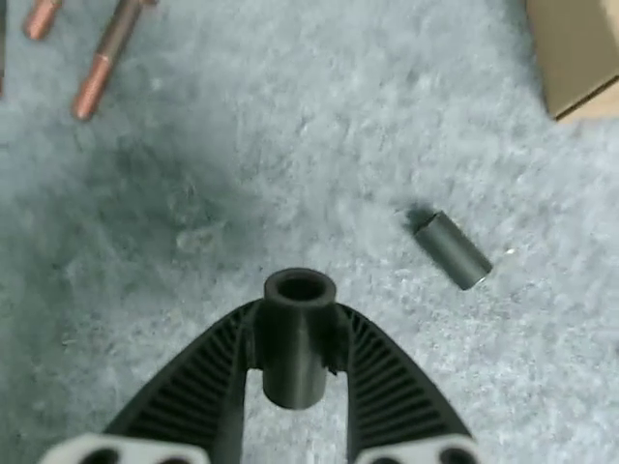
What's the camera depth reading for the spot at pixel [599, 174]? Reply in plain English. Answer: The depth is 215 millimetres.
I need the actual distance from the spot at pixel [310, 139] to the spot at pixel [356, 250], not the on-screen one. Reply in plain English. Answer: Straight line: 57 millimetres.
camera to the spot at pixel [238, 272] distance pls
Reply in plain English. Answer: 196 millimetres or so.
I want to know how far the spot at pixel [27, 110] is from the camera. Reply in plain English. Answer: Its depth is about 203 millimetres.
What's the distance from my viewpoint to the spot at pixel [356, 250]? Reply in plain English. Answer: Around 201 millimetres.
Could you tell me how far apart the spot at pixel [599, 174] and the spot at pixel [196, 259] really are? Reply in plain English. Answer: My estimate is 197 millimetres.
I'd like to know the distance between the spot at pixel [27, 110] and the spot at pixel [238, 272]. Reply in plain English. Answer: Somewhere around 124 millimetres.
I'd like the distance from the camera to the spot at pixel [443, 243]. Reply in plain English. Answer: Roughly 190 millimetres.
